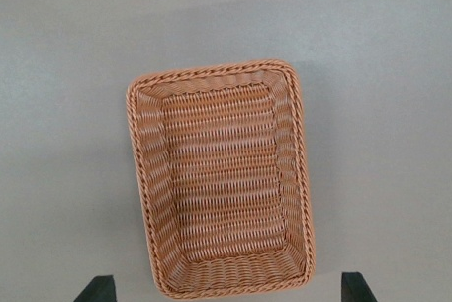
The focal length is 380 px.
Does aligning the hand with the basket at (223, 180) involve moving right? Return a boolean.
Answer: False
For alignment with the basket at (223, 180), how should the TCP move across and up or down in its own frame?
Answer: 3.5 cm left, 5.4 cm down
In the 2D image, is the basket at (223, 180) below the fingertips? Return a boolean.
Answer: False
